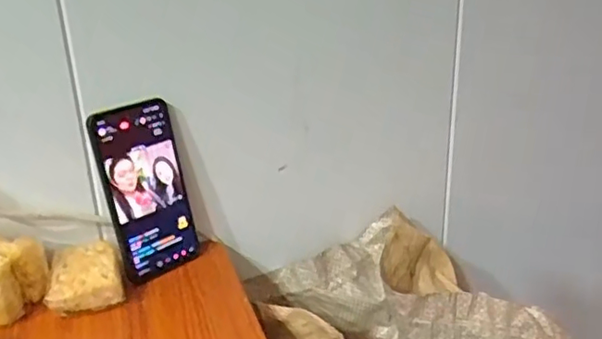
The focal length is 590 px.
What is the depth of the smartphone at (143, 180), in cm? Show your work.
Edges: (125, 105), (168, 271)
True size parallel to the image plane ~ 16.4 cm
Apparent size = sqrt((168 - 125)**2 + (271 - 105)**2) = 171 px
Depth = focal length * true size / apparent size = 590 * 16.4 / 171 = 56.6 cm
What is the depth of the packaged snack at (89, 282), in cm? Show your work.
Edges: (43, 299), (125, 299)
True size parallel to the image plane ~ 7.6 cm
Apparent size = 125 - 43 = 82 px
Depth = focal length * true size / apparent size = 590 * 7.6 / 82 = 54.7 cm
